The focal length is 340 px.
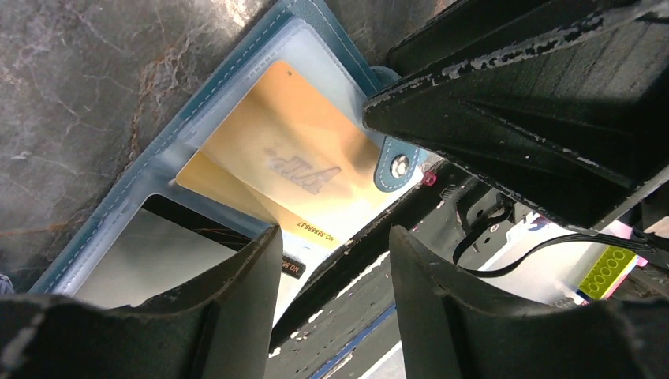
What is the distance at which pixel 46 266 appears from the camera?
4.50 inches

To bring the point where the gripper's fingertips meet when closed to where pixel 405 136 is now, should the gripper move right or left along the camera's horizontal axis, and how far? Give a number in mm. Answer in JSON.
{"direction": "right", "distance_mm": 25}

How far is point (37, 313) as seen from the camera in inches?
1.29

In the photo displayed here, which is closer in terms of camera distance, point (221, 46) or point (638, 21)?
point (638, 21)

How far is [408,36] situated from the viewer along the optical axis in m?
0.13

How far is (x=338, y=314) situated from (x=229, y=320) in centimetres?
15.9

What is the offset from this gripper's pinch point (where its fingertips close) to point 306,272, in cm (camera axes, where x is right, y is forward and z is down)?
(-1.5, 2.2, 2.2)

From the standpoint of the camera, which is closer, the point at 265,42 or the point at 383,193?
the point at 265,42

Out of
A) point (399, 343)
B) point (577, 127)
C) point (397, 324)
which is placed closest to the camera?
point (577, 127)

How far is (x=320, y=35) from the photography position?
0.11 meters

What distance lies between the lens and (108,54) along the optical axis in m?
0.09

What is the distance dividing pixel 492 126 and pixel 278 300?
12.5 cm

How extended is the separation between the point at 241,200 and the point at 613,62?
114 millimetres

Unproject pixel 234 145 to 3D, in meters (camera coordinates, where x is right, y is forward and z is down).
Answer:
(-0.035, 0.113, -0.015)

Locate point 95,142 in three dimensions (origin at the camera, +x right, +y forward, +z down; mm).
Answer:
(-74, 102, -15)

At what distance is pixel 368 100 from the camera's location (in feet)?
0.39

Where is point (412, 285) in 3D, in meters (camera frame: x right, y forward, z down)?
(0.021, 0.100, 0.028)

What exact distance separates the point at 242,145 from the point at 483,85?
0.248 ft

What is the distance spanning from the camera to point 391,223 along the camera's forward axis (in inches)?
8.53

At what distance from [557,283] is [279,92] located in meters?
0.50

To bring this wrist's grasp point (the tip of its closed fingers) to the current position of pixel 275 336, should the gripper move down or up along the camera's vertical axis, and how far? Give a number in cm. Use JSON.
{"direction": "down", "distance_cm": 7.1}

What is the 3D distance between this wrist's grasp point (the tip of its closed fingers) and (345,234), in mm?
20

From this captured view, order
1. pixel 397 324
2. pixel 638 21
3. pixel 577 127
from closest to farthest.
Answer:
1. pixel 638 21
2. pixel 577 127
3. pixel 397 324

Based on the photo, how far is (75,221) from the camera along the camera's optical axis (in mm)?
111

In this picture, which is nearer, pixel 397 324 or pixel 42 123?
pixel 42 123

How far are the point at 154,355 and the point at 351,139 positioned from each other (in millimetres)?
102

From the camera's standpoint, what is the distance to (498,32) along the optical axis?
3.27 inches
